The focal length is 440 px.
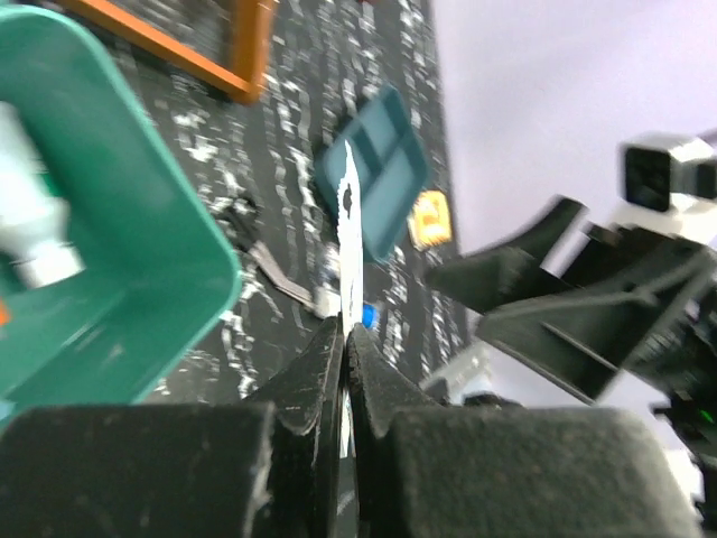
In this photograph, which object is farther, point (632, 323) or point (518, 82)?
point (518, 82)

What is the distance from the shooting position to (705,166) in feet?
0.809

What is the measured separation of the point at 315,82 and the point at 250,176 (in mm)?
164

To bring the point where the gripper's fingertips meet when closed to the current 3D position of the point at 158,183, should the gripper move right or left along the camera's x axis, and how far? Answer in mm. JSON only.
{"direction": "left", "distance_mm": 99}

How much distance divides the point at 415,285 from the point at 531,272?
366 millimetres

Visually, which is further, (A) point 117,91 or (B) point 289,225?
(B) point 289,225

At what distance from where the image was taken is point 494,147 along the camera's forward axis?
78.7cm

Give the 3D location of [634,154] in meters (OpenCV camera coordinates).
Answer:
(0.178, -0.074, 0.273)

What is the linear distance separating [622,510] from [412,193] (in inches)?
25.20

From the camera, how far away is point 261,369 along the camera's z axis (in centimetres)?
41.4

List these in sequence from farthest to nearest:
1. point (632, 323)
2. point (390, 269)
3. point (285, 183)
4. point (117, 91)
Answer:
1. point (390, 269)
2. point (285, 183)
3. point (632, 323)
4. point (117, 91)

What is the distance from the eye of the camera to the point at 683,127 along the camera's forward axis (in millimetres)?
632

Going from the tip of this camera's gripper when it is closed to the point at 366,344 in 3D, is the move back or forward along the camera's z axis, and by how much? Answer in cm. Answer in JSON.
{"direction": "back", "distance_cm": 3.2}

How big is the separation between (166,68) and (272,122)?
118 mm

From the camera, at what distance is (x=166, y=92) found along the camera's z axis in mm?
352

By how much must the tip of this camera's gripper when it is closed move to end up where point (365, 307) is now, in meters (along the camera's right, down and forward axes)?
(0.020, 0.022, 0.361)

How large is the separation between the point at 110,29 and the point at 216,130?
0.108m

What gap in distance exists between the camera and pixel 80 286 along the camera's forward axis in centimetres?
29.1

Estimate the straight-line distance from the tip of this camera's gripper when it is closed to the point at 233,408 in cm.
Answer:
11.6

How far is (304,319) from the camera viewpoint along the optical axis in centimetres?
46.5

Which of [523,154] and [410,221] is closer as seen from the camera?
[410,221]

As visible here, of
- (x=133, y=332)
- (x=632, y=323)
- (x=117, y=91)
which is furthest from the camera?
(x=133, y=332)

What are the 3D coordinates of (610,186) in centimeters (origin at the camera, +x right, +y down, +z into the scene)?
(41.4, -13.6, 69.3)

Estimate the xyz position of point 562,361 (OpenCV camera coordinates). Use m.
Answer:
(0.115, 0.048, 0.236)

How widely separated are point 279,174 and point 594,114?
0.543m

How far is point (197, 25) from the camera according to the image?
379 mm

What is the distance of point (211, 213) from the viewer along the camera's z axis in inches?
14.96
